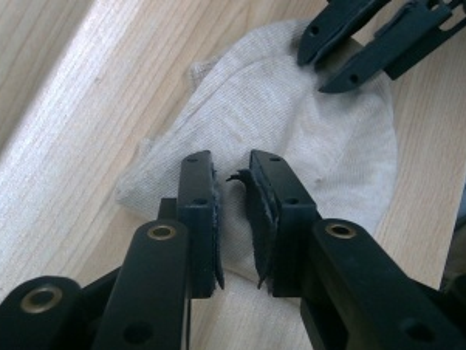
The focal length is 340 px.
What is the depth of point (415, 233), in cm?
14.0
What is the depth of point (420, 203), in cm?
14.3
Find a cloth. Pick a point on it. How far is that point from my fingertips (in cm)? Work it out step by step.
Where the fingertips would meet: pixel (234, 208), depth ≈ 11.4 cm
Cloth: pixel (257, 107), depth ≈ 10.8 cm
Forward = object depth − fingertip depth = 10.8 − 11.4 = -0.6 cm
Right of the fingertips ≈ 0.7 cm
Down from the fingertips ≈ -3.3 cm
Total distance = √(forward² + right² + down²) = √((-0.6)² + 0.7² + (-3.3)²) = 3.4 cm
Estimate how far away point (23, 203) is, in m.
0.116
